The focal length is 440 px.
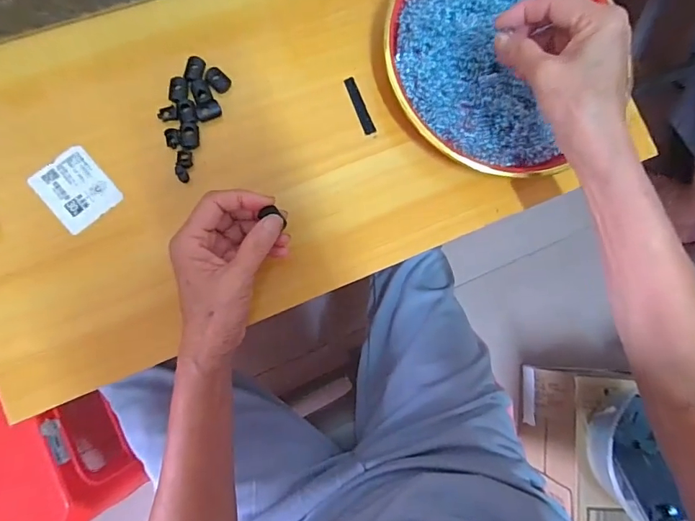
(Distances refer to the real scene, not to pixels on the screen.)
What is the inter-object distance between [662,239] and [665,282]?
0.096 ft

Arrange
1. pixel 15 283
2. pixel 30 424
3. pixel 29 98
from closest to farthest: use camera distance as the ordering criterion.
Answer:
pixel 15 283 < pixel 29 98 < pixel 30 424

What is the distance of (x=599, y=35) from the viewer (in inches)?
11.21

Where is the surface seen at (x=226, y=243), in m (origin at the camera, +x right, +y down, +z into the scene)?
(-0.090, -0.013, 0.327)

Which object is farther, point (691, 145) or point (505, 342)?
point (505, 342)

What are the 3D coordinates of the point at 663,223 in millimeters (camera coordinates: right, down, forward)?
(207, -24, 295)

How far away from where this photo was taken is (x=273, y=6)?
0.39m

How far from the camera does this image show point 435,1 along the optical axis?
0.38 metres

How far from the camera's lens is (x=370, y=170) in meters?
0.39

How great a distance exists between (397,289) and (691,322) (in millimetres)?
348

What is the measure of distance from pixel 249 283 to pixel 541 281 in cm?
80.3

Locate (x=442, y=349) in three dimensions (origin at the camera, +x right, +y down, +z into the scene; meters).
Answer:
(0.117, 0.110, 0.548)

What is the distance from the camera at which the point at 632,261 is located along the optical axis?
0.31 metres

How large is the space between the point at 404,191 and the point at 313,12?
17.9 centimetres

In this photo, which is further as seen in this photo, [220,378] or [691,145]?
[691,145]

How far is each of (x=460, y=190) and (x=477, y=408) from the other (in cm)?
25.7

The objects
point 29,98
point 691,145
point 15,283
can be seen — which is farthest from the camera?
point 691,145

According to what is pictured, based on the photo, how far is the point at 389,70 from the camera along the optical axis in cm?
37.0

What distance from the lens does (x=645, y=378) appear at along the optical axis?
32.7cm

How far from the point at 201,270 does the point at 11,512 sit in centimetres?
49.4

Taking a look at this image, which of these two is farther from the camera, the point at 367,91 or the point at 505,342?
the point at 505,342

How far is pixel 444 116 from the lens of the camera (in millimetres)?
382

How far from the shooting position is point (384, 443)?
47.3 cm
